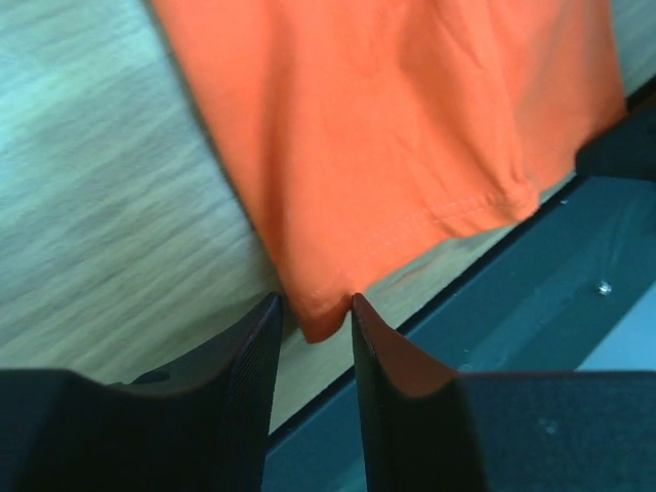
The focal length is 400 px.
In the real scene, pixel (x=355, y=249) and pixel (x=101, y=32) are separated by 10.2cm, point to point.
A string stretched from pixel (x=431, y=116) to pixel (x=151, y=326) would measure 12.4cm.
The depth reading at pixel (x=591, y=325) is 27.2cm.
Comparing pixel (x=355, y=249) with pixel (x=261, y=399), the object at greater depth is pixel (x=355, y=249).
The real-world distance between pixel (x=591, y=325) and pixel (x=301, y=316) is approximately 23.0cm.
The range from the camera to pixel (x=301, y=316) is 14.6cm.
